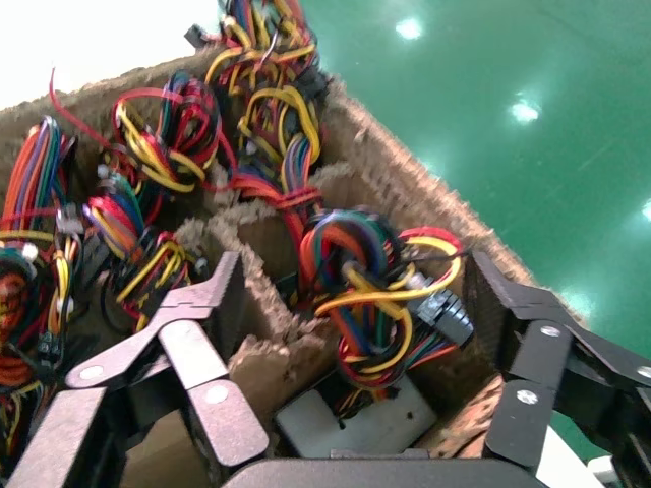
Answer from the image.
[request] Distance of the point at <520, 243> from the lens? [metres] Format: JSON
[reply] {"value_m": 1.20}
[request] How far away from the viewer does the point at <512, 80> sit? [metres] Format: JSON
[reply] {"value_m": 1.59}
[request] Guess how far the point at <512, 35> is from the lens. [metres] Format: JSON
[reply] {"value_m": 1.74}
[request] Would the point at <485, 111> be farther from the viewpoint than the point at <598, 273>? Format: JSON
[reply] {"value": true}
[request] Does the camera see the point at <360, 81> from a shorter distance than the point at <643, 29>? Format: JSON
[reply] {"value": true}
[request] distance from the point at <512, 35> to the point at <598, 273>? [metres] Format: JSON
[reply] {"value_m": 1.06}
